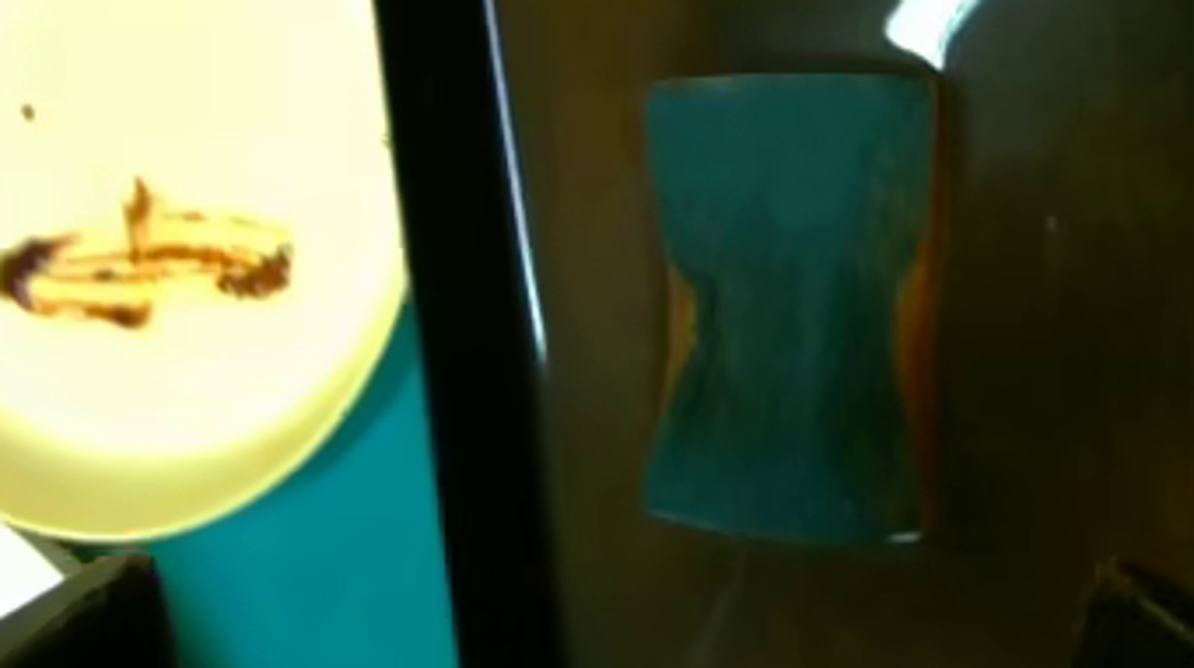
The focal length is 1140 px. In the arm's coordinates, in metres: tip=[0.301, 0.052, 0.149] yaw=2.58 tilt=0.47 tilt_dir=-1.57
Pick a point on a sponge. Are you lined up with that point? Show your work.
Sponge: pixel (793, 306)
Going straight down, the gripper lands at: (793, 364)
Offset right in the image: about 0.000 m
Offset up in the image: about 0.012 m
Image right, in the arm's axes = (cos(yaw), sin(yaw)) = (cos(2.58), sin(2.58)) = (-0.846, 0.533)
Image up, in the arm's axes = (-sin(yaw), cos(yaw)) = (-0.533, -0.846)
Move = offset right * image right + offset up * image up = 0.000 * (-0.846, 0.533) + 0.012 * (-0.533, -0.846) = (-0.006, -0.010) m
Goal = tip + move = (0.301, 0.052) + (-0.006, -0.010) = (0.295, 0.042) m
Distance to move = sqrt((-0.006)^2 + (-0.010)^2) = 0.012 m
Lined up (within 0.02 m)? 0.012 < 0.02, so yes
